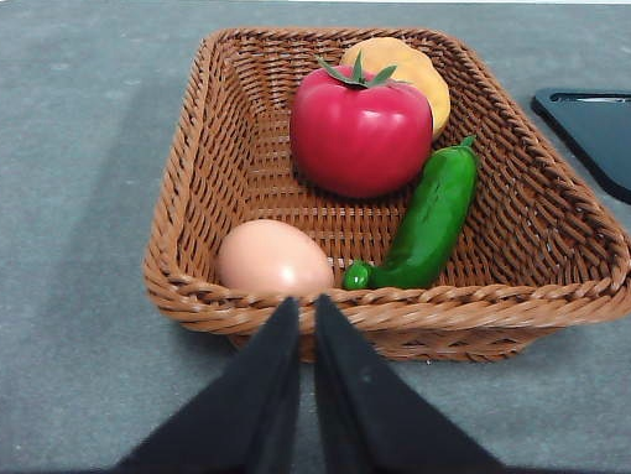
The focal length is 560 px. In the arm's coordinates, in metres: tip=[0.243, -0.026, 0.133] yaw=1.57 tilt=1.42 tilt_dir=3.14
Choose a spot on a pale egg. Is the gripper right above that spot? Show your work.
Pale egg: pixel (275, 258)
Where the gripper would land: below the image
Offset right in the image ≈ -0.014 m
Offset up in the image ≈ 0.106 m
Image right, in the arm's axes = (cos(yaw), sin(yaw)) = (cos(1.57), sin(1.57)) = (0.001, 1.000)
Image up, in the arm's axes = (-sin(yaw), cos(yaw)) = (-1.000, 0.001)
Move = offset right · image right + offset up · image up = -0.014 · (0.001, 1.000) + 0.106 · (-1.000, 0.001) = (-0.106, -0.014) m
Goal = tip + move = (0.243, -0.026) + (-0.106, -0.014) = (0.137, -0.040) m
Length of the move = √((-0.106)² + (-0.014)²) = 0.107 m
Lined up (within 0.02 m)? 0.107 ≥ 0.02, so no
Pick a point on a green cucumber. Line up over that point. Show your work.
Green cucumber: pixel (428, 215)
Where the gripper would land: below the image
Offset right in the image ≈ 0.063 m
Offset up in the image ≈ 0.149 m
Image right, in the arm's axes = (cos(yaw), sin(yaw)) = (cos(1.57), sin(1.57)) = (0.001, 1.000)
Image up, in the arm's axes = (-sin(yaw), cos(yaw)) = (-1.000, 0.001)
Move = offset right · image right + offset up · image up = 0.063 · (0.001, 1.000) + 0.149 · (-1.000, 0.001) = (-0.149, 0.063) m
Goal = tip + move = (0.243, -0.026) + (-0.149, 0.063) = (0.094, 0.037) m
Length of the move = √((-0.149)² + 0.063²) = 0.162 m
Lined up before moving (within 0.02 m)? 0.162 ≥ 0.02, so no
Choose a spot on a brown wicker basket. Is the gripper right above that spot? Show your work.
Brown wicker basket: pixel (188, 178)
Where the gripper would land: below the image
Offset right in the image ≈ -0.056 m
Offset up in the image ≈ 0.136 m
Image right, in the arm's axes = (cos(yaw), sin(yaw)) = (cos(1.57), sin(1.57)) = (0.001, 1.000)
Image up, in the arm's axes = (-sin(yaw), cos(yaw)) = (-1.000, 0.001)
Move = offset right · image right + offset up · image up = -0.056 · (0.001, 1.000) + 0.136 · (-1.000, 0.001) = (-0.136, -0.056) m
Goal = tip + move = (0.243, -0.026) + (-0.136, -0.056) = (0.107, -0.082) m
Length of the move = √((-0.136)² + (-0.056)²) = 0.147 m
Lined up (within 0.02 m)? 0.147 ≥ 0.02, so no
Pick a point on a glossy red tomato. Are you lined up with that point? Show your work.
Glossy red tomato: pixel (360, 134)
Where the gripper would land: below the image
Offset right in the image ≈ 0.029 m
Offset up in the image ≈ 0.186 m
Image right, in the arm's axes = (cos(yaw), sin(yaw)) = (cos(1.57), sin(1.57)) = (0.001, 1.000)
Image up, in the arm's axes = (-sin(yaw), cos(yaw)) = (-1.000, 0.001)
Move = offset right · image right + offset up · image up = 0.029 · (0.001, 1.000) + 0.186 · (-1.000, 0.001) = (-0.186, 0.029) m
Goal = tip + move = (0.243, -0.026) + (-0.186, 0.029) = (0.057, 0.003) m
Length of the move = √((-0.186)² + 0.029²) = 0.188 m
Lined up (within 0.02 m)? 0.188 ≥ 0.02, so no
